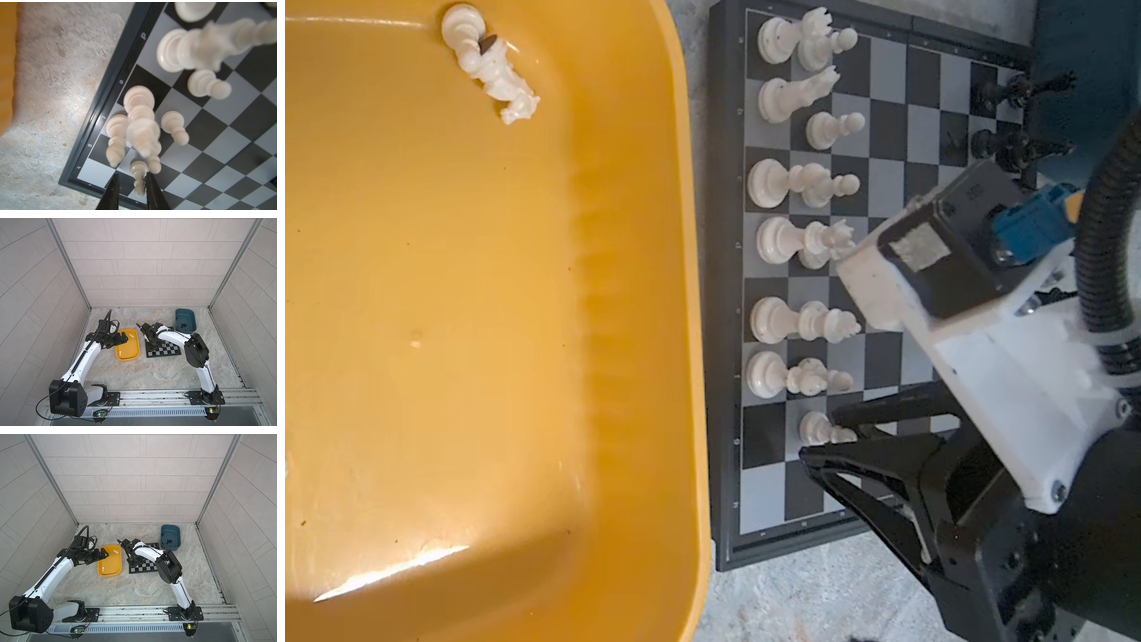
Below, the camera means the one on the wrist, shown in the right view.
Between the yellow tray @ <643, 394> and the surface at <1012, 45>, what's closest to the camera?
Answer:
The yellow tray @ <643, 394>.
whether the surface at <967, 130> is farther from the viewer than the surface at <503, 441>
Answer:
Yes.
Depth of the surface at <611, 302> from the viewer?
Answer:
252 mm.
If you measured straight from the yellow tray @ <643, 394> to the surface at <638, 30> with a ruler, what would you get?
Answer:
121 mm.
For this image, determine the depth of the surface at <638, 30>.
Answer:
214 mm.
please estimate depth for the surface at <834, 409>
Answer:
332 mm.
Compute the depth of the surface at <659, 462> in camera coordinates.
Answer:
243 mm.
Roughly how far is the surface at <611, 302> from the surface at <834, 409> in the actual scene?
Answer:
132 mm.
